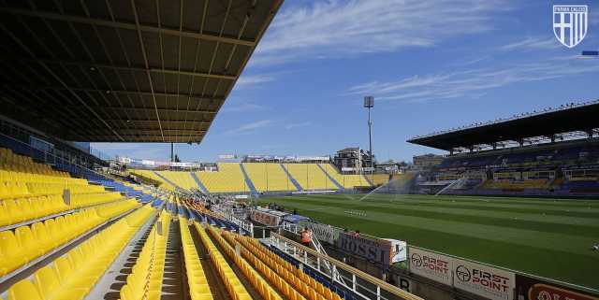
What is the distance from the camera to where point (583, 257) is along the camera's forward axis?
11.8 m

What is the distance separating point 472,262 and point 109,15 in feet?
36.0

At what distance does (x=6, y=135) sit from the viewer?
12.3 metres

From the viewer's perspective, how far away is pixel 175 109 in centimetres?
2023

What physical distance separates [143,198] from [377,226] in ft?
46.4

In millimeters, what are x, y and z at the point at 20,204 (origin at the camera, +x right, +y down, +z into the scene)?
(-5142, 999, 6477)

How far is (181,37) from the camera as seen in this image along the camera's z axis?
1043cm

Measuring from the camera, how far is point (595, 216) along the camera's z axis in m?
20.5

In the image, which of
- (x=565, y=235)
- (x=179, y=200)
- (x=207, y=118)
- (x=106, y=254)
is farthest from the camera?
(x=179, y=200)

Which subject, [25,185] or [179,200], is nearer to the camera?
[25,185]

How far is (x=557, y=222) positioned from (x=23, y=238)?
22793 millimetres

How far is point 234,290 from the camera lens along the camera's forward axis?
5559 mm

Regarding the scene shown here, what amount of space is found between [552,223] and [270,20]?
61.1 feet

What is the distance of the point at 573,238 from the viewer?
585 inches

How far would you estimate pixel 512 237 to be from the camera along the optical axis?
50.8ft

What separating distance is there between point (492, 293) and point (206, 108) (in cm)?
1626

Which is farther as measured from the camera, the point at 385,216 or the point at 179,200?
the point at 179,200

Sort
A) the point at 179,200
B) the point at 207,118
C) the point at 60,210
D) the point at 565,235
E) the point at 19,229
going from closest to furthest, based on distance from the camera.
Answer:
the point at 19,229, the point at 60,210, the point at 565,235, the point at 207,118, the point at 179,200

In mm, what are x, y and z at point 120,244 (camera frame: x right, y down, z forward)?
(-3856, 2034, 7570)

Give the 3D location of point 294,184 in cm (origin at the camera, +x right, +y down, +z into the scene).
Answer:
(-92, 622, 6319)

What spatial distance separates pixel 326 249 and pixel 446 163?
154 feet

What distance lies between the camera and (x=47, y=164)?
1389 cm

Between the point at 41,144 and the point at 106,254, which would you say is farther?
the point at 41,144
